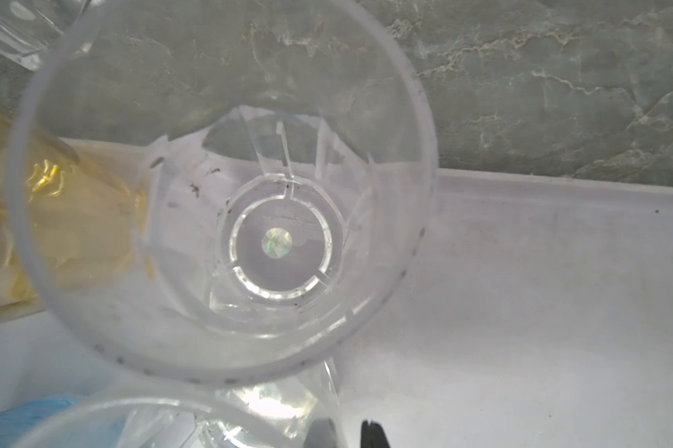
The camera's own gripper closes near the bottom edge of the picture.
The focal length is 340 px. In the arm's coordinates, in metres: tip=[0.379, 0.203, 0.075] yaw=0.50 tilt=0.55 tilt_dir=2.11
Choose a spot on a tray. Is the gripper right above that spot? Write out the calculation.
Tray: pixel (583, 369)
Going straight down, the gripper lands at: (341, 377)
Gap right in the image ≈ 0.113 m
Gap up in the image ≈ 0.003 m
Image right, in the arm's axes = (cos(yaw), sin(yaw)) = (cos(0.50), sin(0.50)) = (0.878, 0.479)
Image up, in the arm's axes = (-sin(yaw), cos(yaw)) = (-0.479, 0.878)
Move = gap right × image right + gap up × image up = 0.113 × (0.878, 0.479) + 0.003 × (-0.479, 0.878) = (0.098, 0.057) m
Target = tip + move = (0.379, 0.203) + (0.098, 0.057) = (0.477, 0.260) m
Length of the move = √(0.098² + 0.057²) = 0.113 m
Lined up (within 0.02 m)? 0.113 ≥ 0.02, so no
